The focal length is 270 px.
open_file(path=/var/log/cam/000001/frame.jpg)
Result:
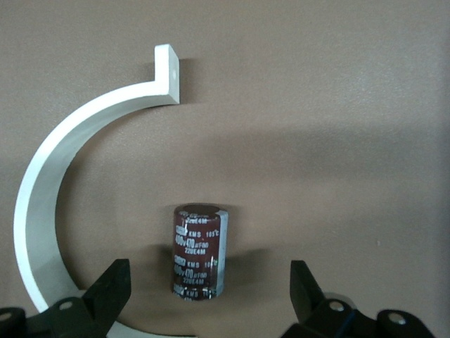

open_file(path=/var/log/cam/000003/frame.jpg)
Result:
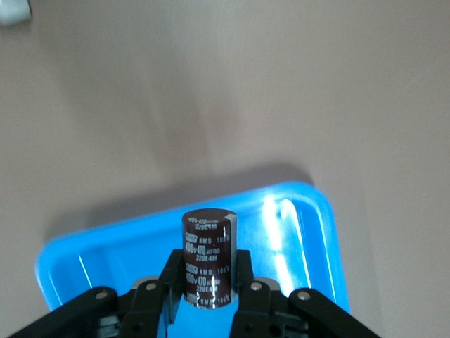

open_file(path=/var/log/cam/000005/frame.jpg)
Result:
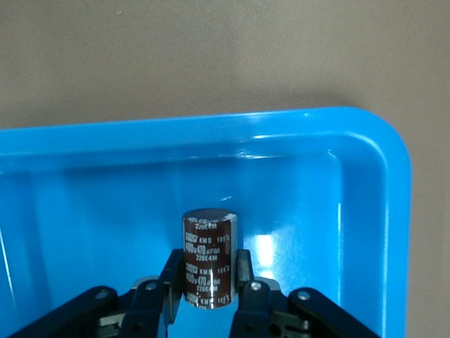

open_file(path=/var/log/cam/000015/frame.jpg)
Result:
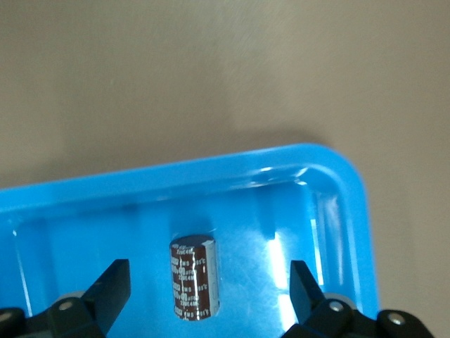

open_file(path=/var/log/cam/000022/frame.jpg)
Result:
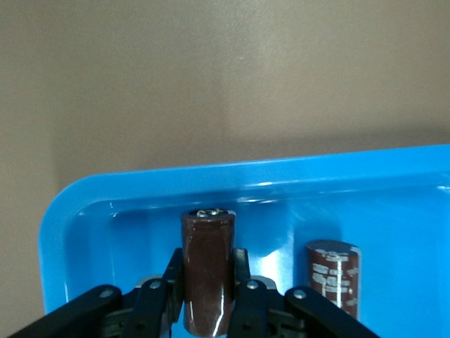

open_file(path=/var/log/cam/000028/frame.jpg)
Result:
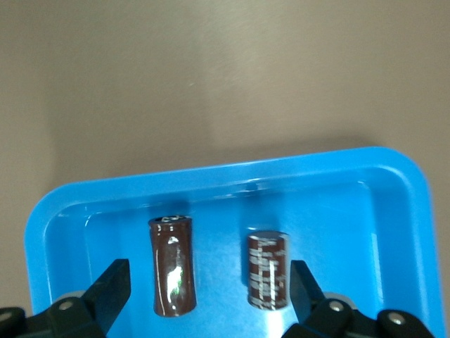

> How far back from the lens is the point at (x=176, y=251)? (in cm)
17.1
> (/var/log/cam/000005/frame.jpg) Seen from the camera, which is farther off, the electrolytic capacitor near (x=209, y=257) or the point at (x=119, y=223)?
point at (x=119, y=223)
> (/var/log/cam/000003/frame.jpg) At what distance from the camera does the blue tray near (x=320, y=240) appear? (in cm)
23.6
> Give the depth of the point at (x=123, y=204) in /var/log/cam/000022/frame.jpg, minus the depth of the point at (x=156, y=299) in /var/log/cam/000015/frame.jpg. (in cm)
-4.8
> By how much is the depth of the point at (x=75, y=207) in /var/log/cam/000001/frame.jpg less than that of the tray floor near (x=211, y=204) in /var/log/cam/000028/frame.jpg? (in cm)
3.7
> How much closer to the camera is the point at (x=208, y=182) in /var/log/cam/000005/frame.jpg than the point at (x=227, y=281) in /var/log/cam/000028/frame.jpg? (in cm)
3.9
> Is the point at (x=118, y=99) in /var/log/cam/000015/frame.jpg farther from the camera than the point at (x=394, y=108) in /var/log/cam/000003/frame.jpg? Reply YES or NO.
NO
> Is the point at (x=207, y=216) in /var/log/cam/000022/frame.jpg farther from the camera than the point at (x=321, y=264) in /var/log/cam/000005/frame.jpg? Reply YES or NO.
NO
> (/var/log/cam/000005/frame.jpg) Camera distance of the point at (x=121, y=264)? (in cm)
17.1
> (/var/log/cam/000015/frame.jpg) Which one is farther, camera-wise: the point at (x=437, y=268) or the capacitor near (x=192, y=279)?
point at (x=437, y=268)
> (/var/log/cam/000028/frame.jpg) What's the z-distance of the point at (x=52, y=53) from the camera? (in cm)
19.8
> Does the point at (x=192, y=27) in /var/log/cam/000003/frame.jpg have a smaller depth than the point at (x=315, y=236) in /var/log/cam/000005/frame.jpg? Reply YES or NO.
NO
